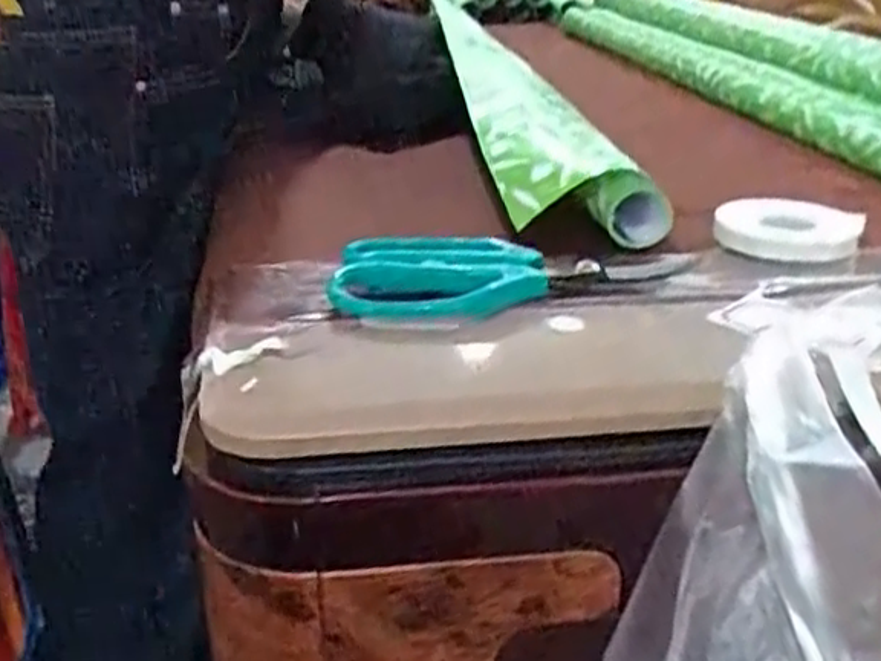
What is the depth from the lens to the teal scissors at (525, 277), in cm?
39.0
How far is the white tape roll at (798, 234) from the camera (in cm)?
44.1
